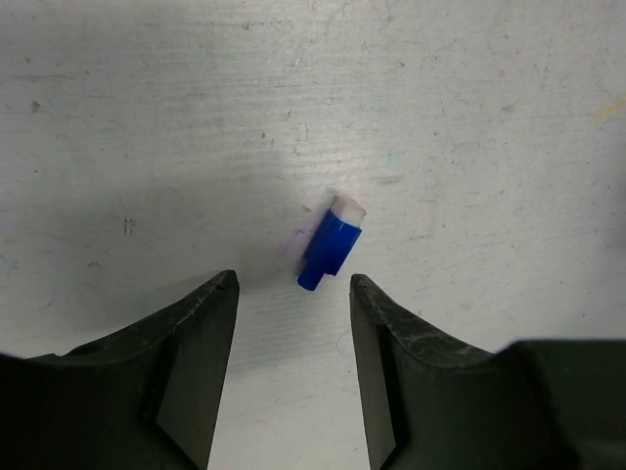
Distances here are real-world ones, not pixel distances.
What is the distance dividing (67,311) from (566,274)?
0.255 metres

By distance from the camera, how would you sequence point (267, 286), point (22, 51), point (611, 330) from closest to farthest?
point (22, 51) → point (267, 286) → point (611, 330)

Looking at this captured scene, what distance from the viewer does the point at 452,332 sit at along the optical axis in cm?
21.4

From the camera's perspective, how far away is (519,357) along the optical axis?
1.34 inches

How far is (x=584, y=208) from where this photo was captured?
20.2 centimetres

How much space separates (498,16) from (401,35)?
0.041 metres

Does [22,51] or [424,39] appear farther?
[424,39]

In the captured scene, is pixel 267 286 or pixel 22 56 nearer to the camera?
pixel 22 56

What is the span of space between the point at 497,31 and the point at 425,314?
0.433 ft

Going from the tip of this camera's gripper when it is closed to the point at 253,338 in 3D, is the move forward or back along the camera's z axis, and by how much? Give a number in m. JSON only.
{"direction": "forward", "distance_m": 0.025}

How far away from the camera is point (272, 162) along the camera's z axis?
0.142 m

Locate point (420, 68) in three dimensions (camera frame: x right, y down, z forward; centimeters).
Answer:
(4.3, -6.4, 14.2)

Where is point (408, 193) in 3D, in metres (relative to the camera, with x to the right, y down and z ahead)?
(0.044, -0.019, 0.165)

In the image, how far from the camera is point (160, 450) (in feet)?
0.250

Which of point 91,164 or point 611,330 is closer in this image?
point 91,164

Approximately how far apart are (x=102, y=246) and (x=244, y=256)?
0.052 meters

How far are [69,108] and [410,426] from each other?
0.411 feet

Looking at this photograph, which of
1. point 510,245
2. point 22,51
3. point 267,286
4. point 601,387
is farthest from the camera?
point 510,245

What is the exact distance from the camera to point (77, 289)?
0.462 feet

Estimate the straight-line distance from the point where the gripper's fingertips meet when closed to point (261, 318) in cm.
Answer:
3.2

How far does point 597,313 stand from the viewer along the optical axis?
9.82 inches

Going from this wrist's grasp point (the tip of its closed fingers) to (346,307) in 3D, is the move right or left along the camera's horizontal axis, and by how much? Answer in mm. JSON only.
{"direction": "right", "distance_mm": 25}

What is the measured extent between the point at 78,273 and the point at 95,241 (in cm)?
1.4

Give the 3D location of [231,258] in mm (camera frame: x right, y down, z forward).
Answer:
(-30, 8, 154)

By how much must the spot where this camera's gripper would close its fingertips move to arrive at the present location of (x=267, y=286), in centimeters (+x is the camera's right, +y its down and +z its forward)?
(-1.1, 0.4, 1.5)

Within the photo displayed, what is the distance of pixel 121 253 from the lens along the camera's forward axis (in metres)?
0.140

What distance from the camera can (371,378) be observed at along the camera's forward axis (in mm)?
91
